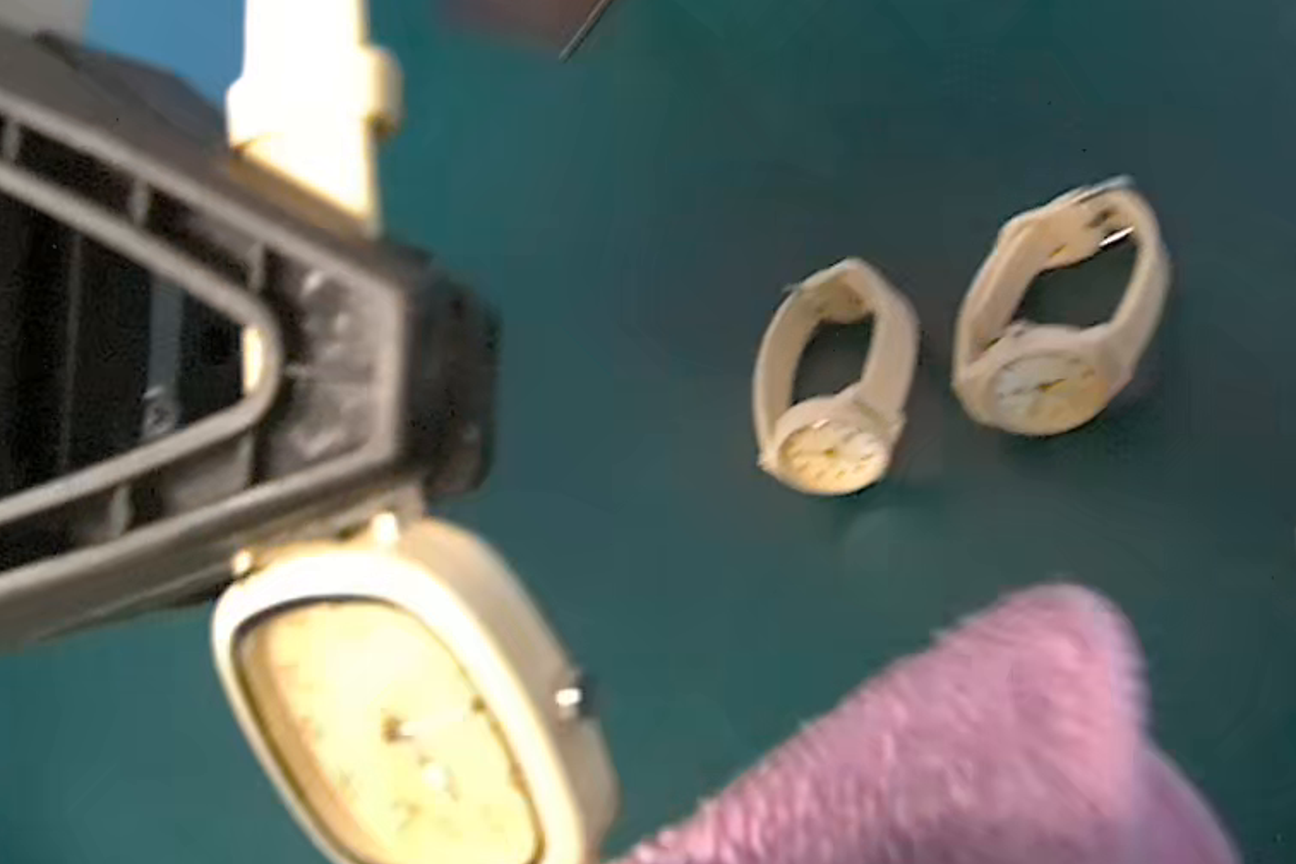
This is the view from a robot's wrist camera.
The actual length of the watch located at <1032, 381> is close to 7.7 centimetres.
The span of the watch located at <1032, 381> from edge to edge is 5.0 centimetres.
